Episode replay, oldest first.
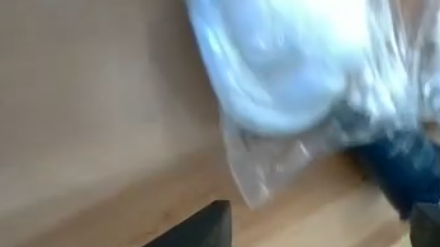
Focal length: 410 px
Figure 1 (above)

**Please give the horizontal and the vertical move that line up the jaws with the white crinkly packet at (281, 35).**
left 1.1cm, then up 4.7cm

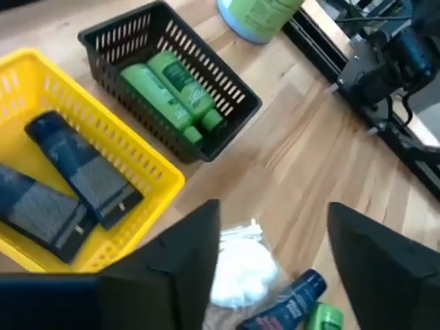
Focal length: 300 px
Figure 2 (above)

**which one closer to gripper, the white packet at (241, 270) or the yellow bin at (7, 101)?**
the white packet

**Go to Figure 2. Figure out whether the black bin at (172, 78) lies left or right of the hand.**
left

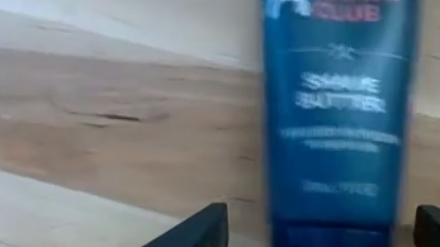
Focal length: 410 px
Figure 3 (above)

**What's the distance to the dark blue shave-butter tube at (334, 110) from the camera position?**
9.1cm

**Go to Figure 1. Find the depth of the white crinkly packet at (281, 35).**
11.3cm

